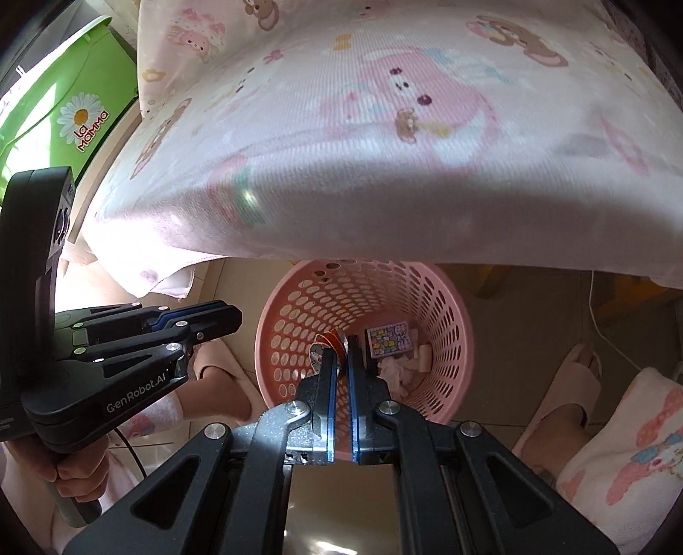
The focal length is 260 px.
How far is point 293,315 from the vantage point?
349 millimetres

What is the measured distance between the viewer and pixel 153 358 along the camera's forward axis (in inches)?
3.49

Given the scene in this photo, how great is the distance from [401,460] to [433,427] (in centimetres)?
2.0

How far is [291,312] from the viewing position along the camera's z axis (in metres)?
0.345

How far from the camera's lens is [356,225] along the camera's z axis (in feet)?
0.263

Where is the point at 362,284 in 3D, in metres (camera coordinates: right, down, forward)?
(0.031, -0.004, 0.385)

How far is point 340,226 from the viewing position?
0.083 meters

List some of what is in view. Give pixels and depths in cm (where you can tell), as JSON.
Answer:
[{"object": "crumpled orange-and-silver foil wrapper", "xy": [327, 341], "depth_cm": 12.8}, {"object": "round pink perforated plastic basket", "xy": [444, 341]}]

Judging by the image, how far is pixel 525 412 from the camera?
34.3 centimetres

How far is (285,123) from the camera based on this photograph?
8.5 cm

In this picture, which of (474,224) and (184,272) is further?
(184,272)

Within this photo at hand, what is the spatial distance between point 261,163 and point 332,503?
1.909 feet

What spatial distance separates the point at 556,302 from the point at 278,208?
1.702 ft

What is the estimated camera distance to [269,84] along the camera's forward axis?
0.107 meters

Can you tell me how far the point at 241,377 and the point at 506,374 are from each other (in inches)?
20.80

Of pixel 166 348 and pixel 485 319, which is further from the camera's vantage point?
pixel 485 319

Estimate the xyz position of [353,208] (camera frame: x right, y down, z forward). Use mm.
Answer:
(3, -23, 75)

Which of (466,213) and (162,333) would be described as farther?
(162,333)
